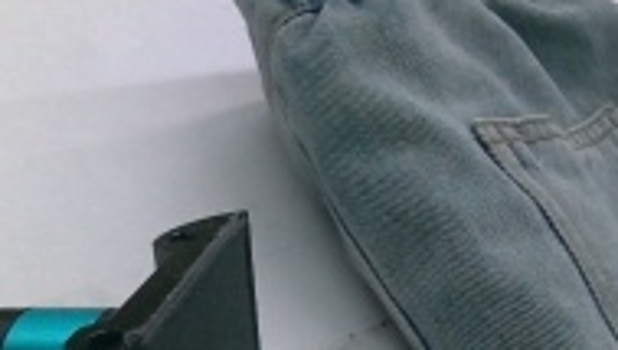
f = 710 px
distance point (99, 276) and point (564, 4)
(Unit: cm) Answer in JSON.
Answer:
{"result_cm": 18.1}
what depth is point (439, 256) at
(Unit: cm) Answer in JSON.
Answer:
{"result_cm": 16.5}
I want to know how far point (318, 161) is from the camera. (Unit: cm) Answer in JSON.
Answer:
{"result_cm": 19.3}
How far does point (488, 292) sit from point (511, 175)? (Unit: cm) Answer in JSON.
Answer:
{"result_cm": 3.8}
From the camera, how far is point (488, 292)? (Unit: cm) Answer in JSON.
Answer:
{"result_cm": 15.6}
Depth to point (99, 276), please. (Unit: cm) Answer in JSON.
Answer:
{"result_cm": 19.8}
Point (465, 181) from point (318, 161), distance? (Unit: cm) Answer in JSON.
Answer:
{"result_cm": 4.1}
